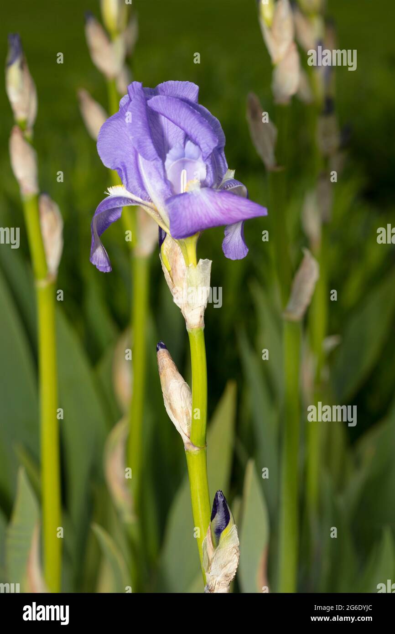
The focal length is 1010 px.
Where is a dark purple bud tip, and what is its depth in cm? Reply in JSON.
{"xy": [219, 517], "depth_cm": 42.2}
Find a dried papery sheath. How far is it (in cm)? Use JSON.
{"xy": [174, 394], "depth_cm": 43.0}
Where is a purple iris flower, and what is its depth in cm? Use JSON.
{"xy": [170, 168], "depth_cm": 43.7}
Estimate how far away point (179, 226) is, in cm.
38.9
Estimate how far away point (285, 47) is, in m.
0.617
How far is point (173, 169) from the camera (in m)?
0.437
